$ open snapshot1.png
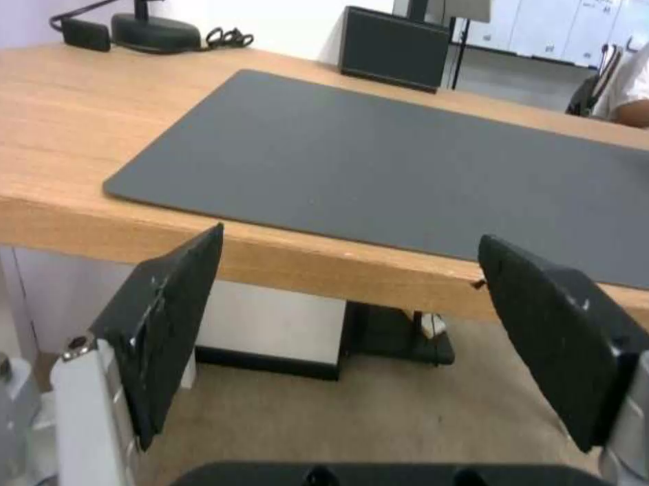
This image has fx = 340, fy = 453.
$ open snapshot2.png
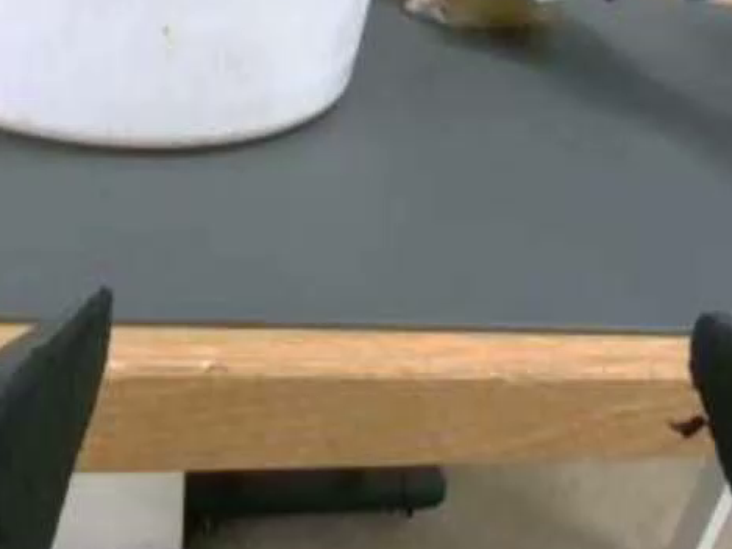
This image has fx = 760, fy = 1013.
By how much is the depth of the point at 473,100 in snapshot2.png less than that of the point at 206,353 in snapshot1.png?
31 inches.
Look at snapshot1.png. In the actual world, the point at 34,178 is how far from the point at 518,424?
55 inches.
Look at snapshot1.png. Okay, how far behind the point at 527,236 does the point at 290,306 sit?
32 inches.
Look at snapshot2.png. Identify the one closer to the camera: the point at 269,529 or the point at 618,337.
The point at 618,337.
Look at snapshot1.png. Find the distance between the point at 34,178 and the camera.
9 inches.
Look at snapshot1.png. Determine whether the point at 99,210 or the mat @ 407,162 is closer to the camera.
The point at 99,210.
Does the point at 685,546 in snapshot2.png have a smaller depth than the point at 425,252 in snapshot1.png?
No.
